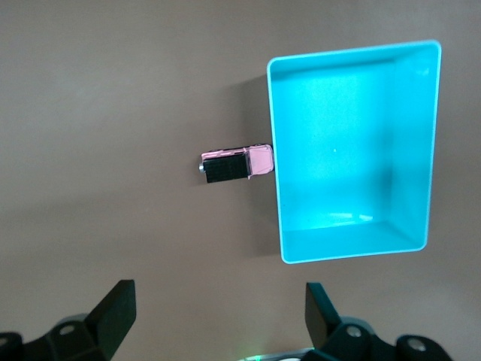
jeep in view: yep
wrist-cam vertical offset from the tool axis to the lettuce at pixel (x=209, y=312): lettuce not found
